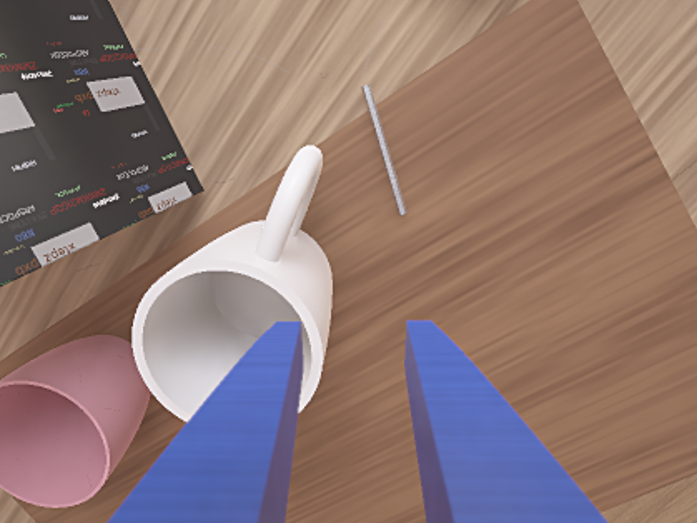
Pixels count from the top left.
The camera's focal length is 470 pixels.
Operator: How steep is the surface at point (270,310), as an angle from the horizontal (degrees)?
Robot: 0
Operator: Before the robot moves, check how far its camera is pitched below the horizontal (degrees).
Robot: 70
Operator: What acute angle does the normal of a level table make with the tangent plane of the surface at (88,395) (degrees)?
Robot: 1
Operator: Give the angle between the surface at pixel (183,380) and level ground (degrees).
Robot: 89
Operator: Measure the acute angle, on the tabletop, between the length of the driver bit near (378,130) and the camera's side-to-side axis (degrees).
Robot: 73
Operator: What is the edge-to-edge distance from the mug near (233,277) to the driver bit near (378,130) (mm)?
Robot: 33
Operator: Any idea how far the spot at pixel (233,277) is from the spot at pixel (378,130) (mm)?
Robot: 101
